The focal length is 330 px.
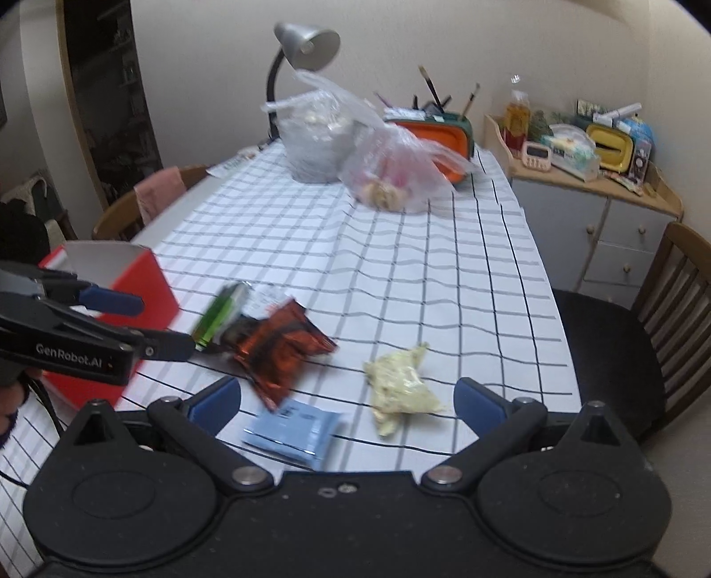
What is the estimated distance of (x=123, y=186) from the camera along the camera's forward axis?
2.645 metres

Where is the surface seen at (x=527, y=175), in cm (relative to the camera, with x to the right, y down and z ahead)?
(40.4, -28.9, 63.6)

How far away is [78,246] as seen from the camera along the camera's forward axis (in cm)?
39.7

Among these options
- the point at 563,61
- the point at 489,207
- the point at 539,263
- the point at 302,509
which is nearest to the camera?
the point at 302,509

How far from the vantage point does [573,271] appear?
2.502 feet

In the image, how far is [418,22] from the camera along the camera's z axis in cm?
67.1

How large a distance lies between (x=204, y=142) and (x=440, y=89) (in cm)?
85.3

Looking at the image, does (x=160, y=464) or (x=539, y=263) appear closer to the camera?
(x=160, y=464)

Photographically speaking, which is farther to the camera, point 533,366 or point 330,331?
point 330,331

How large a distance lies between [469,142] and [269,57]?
0.727m

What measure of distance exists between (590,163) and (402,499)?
887mm

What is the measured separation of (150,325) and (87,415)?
342 mm

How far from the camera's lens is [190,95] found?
0.924 metres

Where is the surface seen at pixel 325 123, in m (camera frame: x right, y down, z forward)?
(-0.051, -0.367, 0.608)

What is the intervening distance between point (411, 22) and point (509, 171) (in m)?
0.534

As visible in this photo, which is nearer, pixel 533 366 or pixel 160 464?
pixel 160 464

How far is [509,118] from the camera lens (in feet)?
2.190

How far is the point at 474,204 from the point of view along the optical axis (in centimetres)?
57.2

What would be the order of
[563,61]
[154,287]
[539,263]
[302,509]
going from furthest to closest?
[563,61] → [539,263] → [154,287] → [302,509]

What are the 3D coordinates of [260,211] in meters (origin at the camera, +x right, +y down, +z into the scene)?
(-0.173, -0.175, 0.606)

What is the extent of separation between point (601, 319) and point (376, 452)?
0.839 m

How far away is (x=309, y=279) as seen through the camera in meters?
0.442

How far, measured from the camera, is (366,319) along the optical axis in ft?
1.247
